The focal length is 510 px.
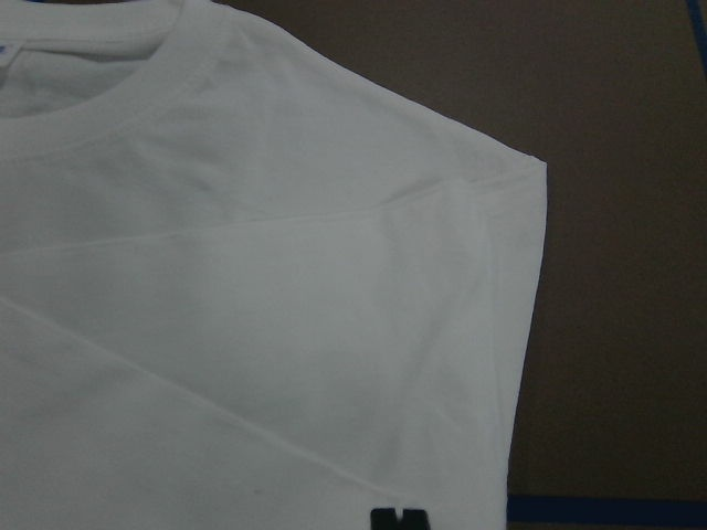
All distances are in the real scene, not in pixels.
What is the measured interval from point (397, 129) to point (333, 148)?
37 millimetres

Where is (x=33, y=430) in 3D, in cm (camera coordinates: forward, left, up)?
(18.0, 11.4, -5.9)

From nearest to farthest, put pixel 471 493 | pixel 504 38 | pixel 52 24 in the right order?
pixel 471 493 → pixel 52 24 → pixel 504 38

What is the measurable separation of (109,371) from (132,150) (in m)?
0.10

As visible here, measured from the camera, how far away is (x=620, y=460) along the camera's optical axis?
0.22 m

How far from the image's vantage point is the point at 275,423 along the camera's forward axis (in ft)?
0.65

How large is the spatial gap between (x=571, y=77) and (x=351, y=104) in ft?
0.46

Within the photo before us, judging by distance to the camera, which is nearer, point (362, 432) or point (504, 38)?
point (362, 432)

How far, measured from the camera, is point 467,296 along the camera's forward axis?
235 millimetres

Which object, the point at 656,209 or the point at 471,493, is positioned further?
the point at 656,209

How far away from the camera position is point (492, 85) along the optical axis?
291mm

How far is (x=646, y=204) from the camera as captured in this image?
10.96 inches

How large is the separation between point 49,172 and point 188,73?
81 millimetres

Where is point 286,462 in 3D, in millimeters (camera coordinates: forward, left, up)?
(192, 26, -75)

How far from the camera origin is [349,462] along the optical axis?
197 mm

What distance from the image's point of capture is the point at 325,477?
192 millimetres

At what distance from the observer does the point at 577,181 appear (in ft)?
0.90

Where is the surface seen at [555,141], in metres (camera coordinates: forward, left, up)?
(0.283, -0.111, 0.067)

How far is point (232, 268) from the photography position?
0.716 ft

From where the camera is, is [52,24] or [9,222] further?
[52,24]

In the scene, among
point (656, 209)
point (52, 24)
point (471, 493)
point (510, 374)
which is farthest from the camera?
point (656, 209)

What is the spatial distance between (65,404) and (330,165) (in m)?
0.15

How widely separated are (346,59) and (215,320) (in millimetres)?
161
